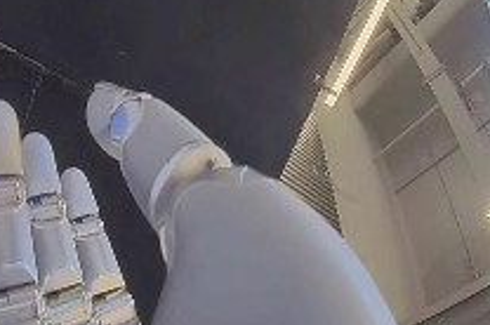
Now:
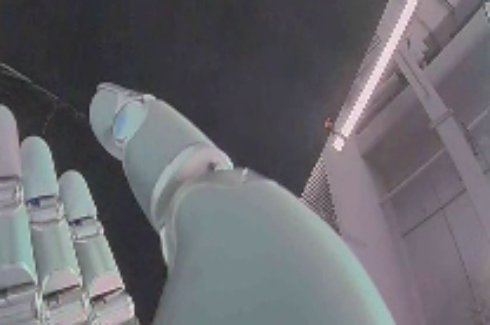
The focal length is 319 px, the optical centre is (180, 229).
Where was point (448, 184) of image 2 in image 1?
[442, 140]
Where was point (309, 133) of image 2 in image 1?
[300, 90]
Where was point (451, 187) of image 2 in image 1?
[444, 142]
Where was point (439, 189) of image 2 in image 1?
[432, 145]
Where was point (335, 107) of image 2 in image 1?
[326, 61]
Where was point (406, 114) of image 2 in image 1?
[399, 69]
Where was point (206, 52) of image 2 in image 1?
[192, 12]
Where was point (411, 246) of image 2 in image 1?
[405, 201]
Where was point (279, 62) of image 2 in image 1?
[266, 18]
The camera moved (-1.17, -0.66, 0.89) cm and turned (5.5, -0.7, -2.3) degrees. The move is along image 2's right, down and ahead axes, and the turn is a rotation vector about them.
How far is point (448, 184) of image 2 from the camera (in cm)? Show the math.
Match in image 1: (442, 140)
Lens distortion: too large to triangulate
Depth ~ 212.6 cm
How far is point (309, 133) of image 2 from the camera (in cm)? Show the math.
Match in image 1: (300, 90)
Lens distortion: too large to triangulate
Depth ~ 109.6 cm
